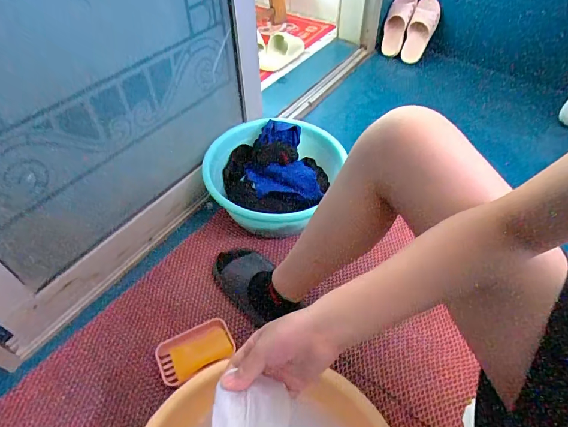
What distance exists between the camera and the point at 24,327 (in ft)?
1.978

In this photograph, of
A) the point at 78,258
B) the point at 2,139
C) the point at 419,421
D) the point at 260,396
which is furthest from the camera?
the point at 78,258

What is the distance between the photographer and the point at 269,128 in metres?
0.834

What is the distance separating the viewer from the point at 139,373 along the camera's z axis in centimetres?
68.9

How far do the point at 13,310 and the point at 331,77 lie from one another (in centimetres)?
100.0

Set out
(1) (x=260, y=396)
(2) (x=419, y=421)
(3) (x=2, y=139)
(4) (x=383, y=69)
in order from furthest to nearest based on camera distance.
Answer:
(4) (x=383, y=69) > (2) (x=419, y=421) > (3) (x=2, y=139) > (1) (x=260, y=396)

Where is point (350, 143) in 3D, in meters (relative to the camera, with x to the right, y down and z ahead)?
(0.239, -0.249, 1.282)

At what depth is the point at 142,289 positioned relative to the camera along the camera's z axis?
74.4 centimetres

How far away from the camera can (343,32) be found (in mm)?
1486

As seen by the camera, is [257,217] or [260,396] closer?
[260,396]

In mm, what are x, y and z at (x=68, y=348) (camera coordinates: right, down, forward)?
(-394, 246, 656)

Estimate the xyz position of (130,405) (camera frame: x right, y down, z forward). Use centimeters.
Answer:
(-28.4, 35.6, 66.6)

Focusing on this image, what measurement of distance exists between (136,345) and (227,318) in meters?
0.188

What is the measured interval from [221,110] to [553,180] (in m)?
0.632

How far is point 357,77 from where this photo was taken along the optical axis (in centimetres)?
118.8

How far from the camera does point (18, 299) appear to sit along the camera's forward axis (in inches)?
23.05

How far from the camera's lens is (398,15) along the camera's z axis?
1170 mm

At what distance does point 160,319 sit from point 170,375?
0.146m

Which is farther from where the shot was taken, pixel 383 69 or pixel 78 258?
pixel 383 69

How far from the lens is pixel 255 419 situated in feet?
1.059

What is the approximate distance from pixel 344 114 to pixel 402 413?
90.0 centimetres

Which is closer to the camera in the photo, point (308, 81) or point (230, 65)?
point (230, 65)

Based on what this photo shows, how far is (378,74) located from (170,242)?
88.3cm
